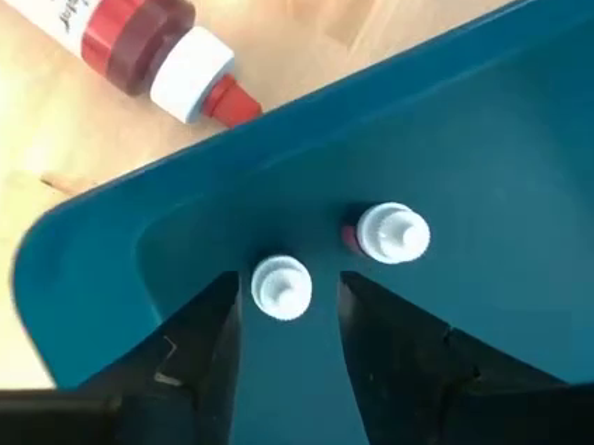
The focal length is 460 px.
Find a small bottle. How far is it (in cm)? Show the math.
Pixel: (389, 235)
Edge pixels: (386, 202), (386, 263)
Size in pixels = 263 - 202 = 61 px
True size: about 1.8 cm
Depth = focal length * true size / size in pixels = 460 * 1.8 / 61 = 13.6 cm
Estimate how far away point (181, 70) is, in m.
0.133
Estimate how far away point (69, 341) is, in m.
0.109
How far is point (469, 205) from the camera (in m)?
0.167
